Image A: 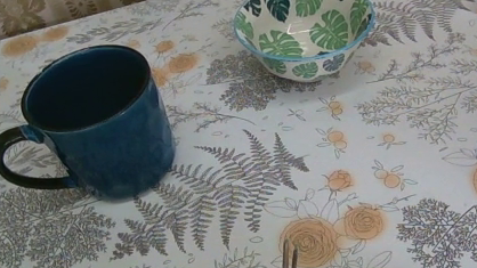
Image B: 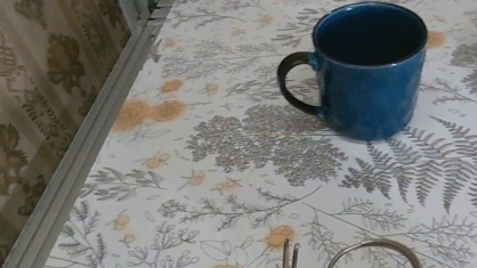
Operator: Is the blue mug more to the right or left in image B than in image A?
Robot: right
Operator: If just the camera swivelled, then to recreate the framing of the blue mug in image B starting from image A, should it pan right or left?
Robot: left
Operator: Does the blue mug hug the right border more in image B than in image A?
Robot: yes
